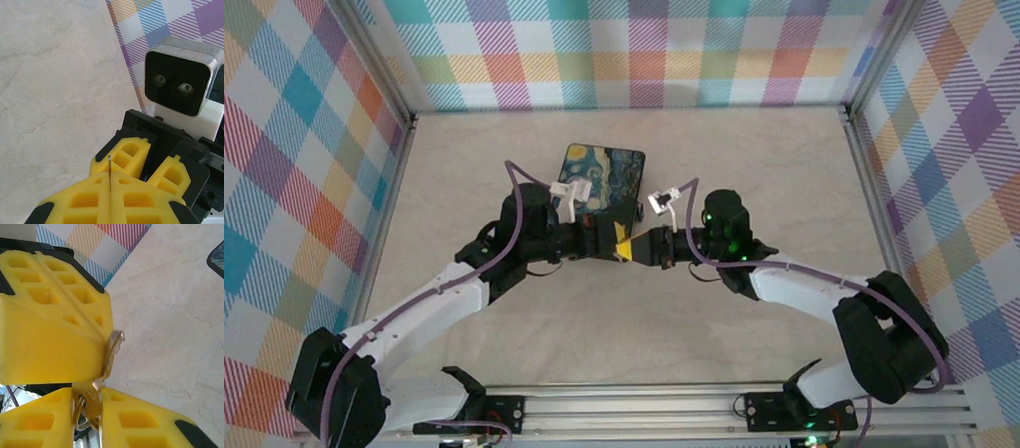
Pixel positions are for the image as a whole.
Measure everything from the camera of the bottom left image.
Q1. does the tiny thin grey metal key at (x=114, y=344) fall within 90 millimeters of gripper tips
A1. yes

